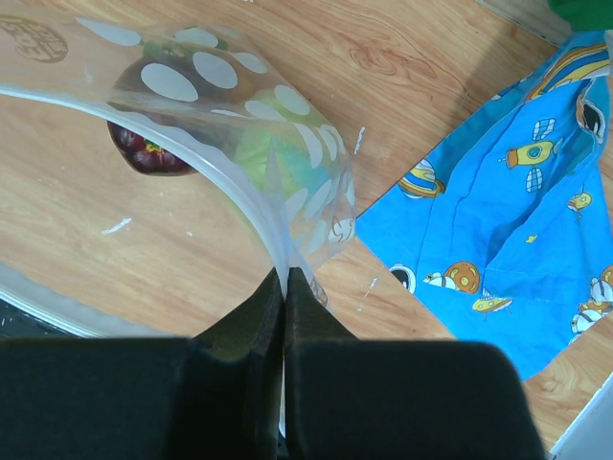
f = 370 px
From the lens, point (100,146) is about 0.35m away.
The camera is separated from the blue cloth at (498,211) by 0.34m.
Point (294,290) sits 0.11m from the camera.
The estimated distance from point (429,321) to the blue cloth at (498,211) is 0.13m.
